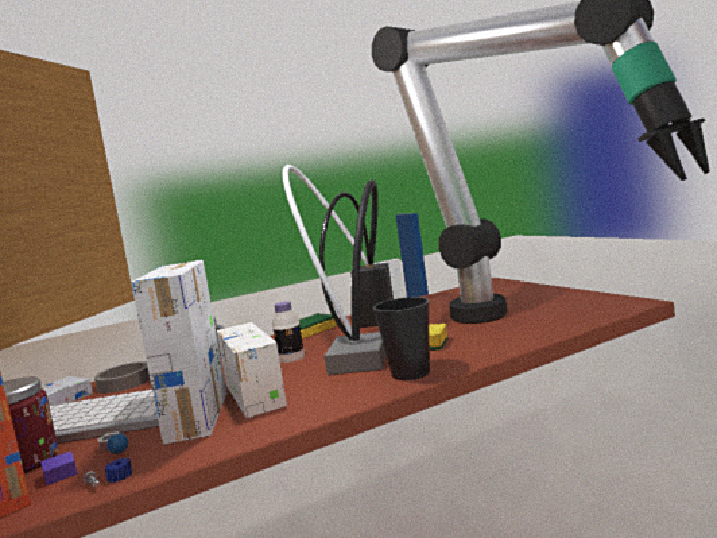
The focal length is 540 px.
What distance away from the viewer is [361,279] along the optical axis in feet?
3.667

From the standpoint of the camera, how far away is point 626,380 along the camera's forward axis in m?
2.095

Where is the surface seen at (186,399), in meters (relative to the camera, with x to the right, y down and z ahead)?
(-0.218, 0.166, 0.713)

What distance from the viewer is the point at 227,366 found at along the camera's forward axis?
0.851 m

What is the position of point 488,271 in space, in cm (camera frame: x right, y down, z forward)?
(25.4, 0.6, 105.1)

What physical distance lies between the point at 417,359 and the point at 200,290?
326mm

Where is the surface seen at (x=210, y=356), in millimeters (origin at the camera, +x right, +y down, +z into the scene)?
(-209, 124, 791)

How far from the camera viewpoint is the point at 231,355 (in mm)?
783

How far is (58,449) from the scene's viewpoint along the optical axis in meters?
0.759

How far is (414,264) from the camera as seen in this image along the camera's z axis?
2692 mm

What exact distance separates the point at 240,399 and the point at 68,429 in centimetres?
24.1

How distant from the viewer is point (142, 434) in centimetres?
76.2

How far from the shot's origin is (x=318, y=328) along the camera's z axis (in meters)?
1.145

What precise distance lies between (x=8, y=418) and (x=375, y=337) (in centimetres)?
51.2

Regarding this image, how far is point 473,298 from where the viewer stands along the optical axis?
3.441ft
